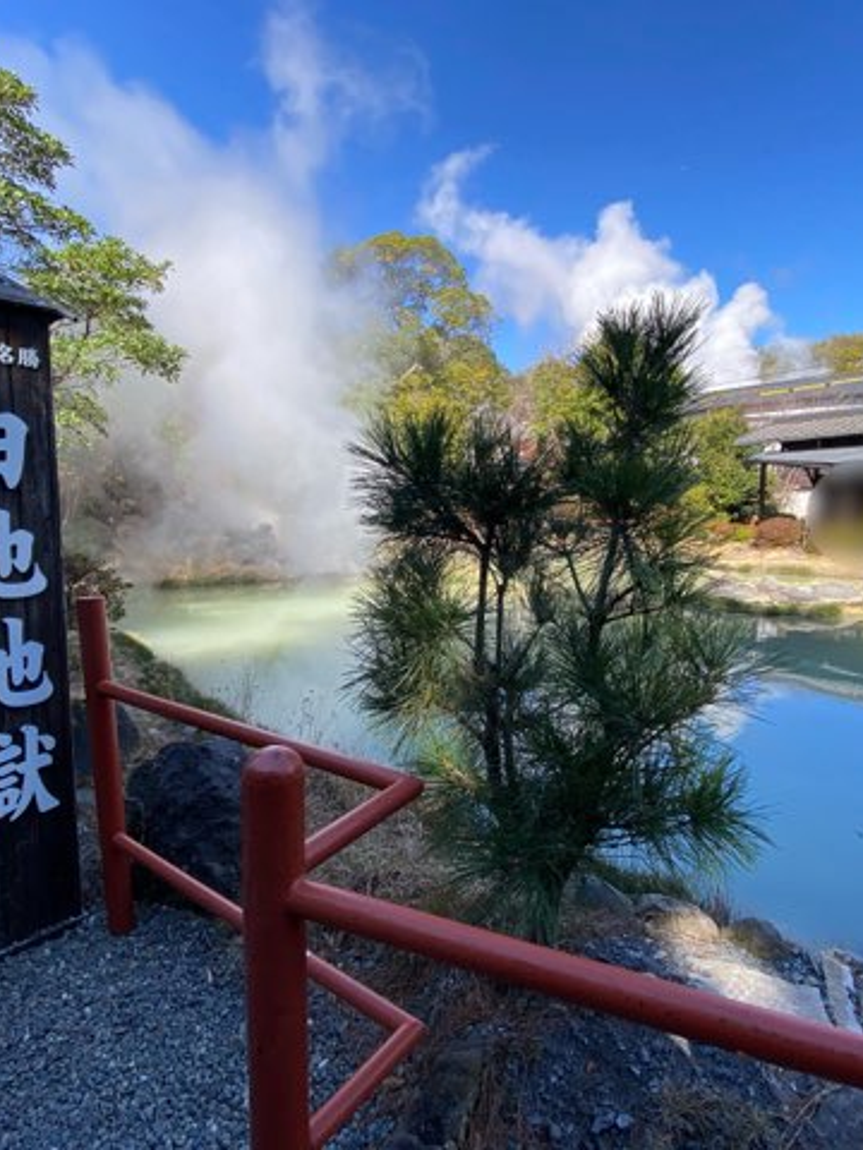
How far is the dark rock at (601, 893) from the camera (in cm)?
252.0
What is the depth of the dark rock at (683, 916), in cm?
254.7
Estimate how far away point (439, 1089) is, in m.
1.49
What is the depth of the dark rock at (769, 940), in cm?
254.1
